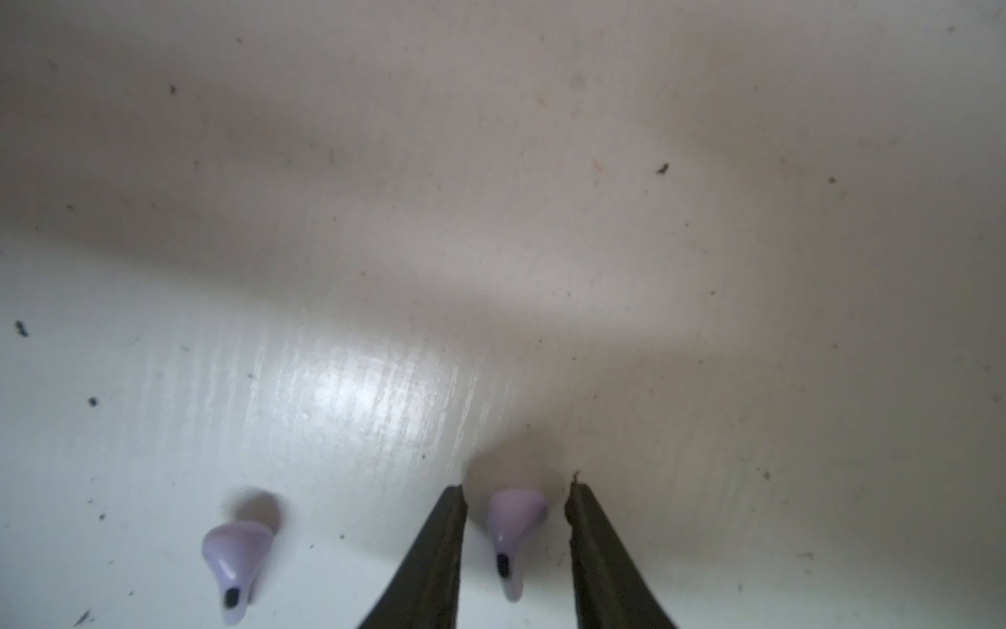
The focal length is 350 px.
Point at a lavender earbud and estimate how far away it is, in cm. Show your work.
Pixel: (239, 542)
Edge pixels: (204, 558), (254, 578)
Apparent size = sqrt((254 - 204)**2 + (578 - 558)**2) = 54 px
Real size ~ 1.3 cm
Depth = focal length * real size / apparent size = 350 * 1.3 / 54 = 8.4 cm
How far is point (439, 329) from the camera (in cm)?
9.5
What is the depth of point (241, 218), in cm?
9.0
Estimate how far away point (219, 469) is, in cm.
9.9
